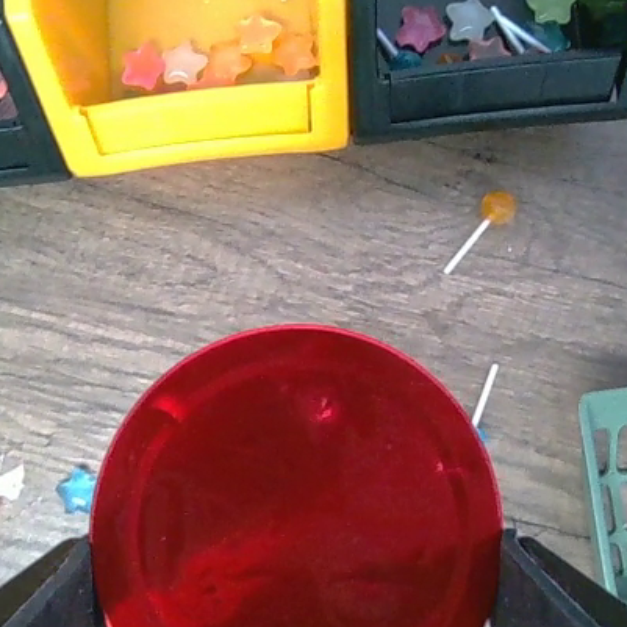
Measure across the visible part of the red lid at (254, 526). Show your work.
Actual size ≈ 5.9 cm
Edge pixels: (93, 526), (501, 526)
Apparent size = 501 − 93 = 408 px
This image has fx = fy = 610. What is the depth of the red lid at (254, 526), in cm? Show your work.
Distance = focal length × actual size / apparent size = 610 × 5.9 / 408 = 8.8 cm
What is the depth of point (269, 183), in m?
0.286
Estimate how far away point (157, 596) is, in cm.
8.8
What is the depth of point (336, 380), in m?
0.093
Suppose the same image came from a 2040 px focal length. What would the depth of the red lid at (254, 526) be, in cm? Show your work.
Distance = focal length × actual size / apparent size = 2040 × 5.9 / 408 = 29.5 cm
